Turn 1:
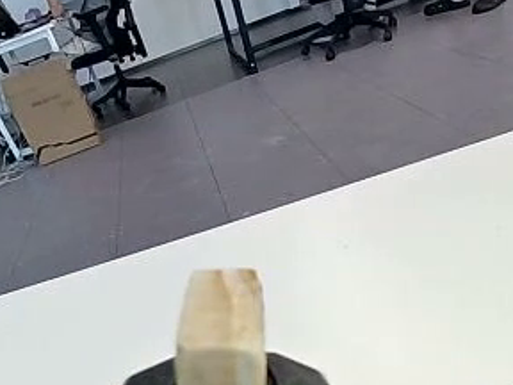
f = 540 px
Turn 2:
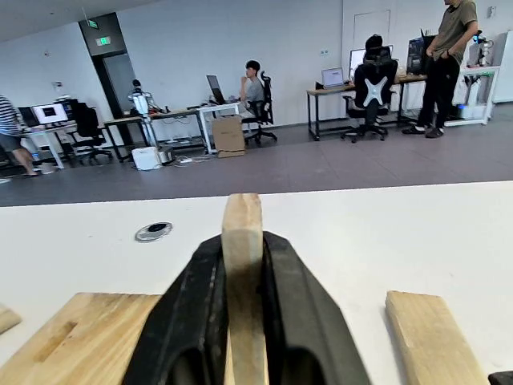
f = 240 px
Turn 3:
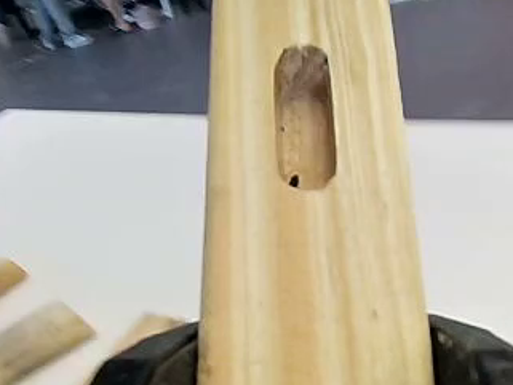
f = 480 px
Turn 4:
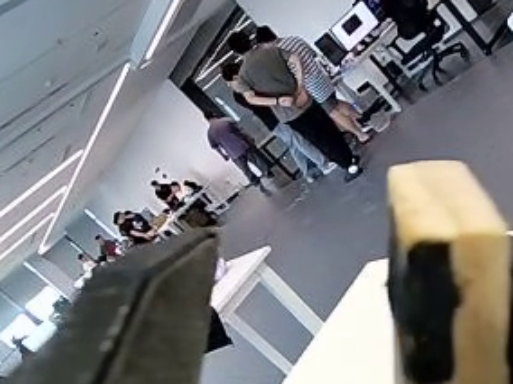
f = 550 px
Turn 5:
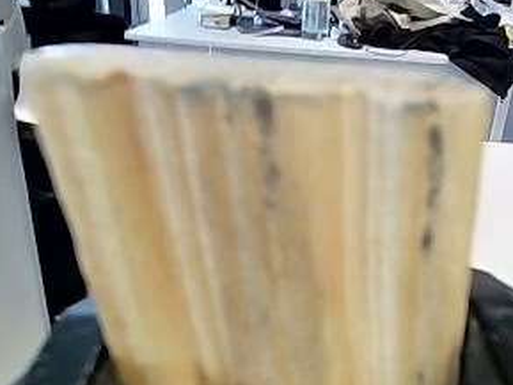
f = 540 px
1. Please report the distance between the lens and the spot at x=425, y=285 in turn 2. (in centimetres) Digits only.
20.7
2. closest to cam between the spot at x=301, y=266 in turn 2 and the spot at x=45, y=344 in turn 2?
spot at x=301, y=266 in turn 2
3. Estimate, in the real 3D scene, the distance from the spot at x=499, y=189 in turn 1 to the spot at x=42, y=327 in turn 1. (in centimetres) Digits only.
32.5
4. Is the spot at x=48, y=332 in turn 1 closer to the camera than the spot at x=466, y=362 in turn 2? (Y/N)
N.
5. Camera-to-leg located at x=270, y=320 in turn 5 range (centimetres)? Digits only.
6.4
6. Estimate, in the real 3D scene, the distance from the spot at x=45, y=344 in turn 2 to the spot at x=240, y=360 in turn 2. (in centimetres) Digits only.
16.5
